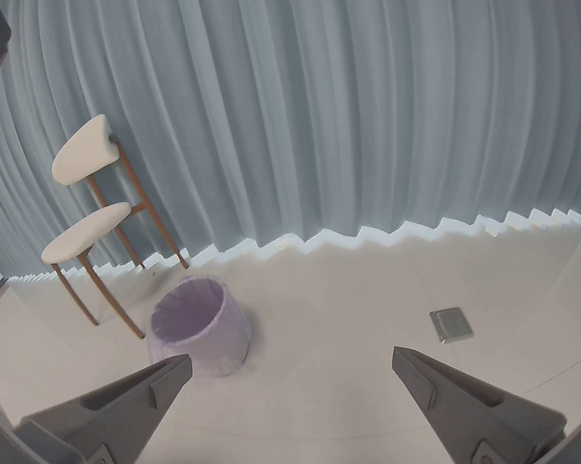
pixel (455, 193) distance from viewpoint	86.2 centimetres
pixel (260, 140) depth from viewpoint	82.5 centimetres
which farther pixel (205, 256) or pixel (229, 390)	Pixel (205, 256)
